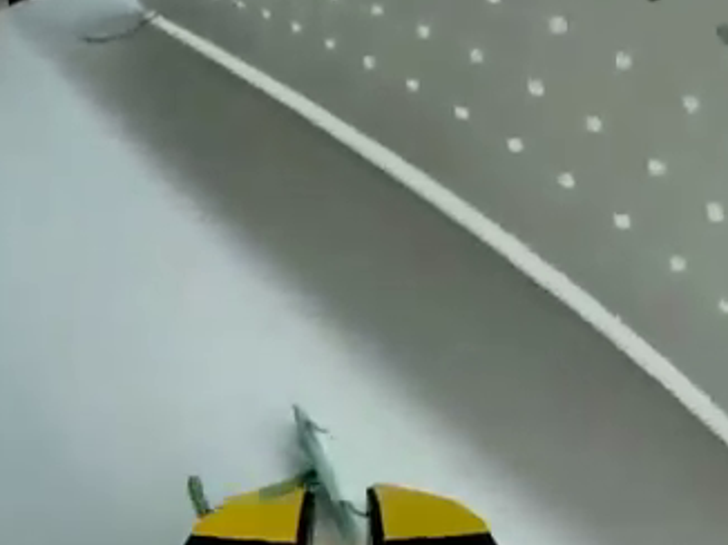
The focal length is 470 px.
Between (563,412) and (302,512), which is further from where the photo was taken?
(563,412)

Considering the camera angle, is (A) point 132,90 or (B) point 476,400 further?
(A) point 132,90

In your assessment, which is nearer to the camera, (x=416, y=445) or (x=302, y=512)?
(x=302, y=512)

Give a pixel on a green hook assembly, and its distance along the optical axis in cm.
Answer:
(309,445), 12.8 cm

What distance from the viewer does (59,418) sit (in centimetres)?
12.8

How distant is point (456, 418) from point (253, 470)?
67 millimetres

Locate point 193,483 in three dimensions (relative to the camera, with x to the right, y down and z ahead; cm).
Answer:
(-5.0, 6.3, 12.5)

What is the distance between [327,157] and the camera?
0.227m

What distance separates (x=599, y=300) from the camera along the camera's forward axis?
0.582ft

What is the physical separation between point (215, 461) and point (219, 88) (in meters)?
0.217

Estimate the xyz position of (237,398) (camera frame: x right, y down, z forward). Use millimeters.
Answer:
(-40, 41, 145)

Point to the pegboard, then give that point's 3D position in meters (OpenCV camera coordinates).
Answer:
(691, 5), at (0.096, -0.076, 0.096)

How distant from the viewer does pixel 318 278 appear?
0.180 m

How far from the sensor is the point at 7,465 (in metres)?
0.113

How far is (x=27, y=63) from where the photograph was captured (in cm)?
27.5

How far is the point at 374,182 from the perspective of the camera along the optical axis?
0.718 ft

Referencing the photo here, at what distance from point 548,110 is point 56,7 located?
1.585 ft

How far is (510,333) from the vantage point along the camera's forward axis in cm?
17.5

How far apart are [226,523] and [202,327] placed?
8.9cm
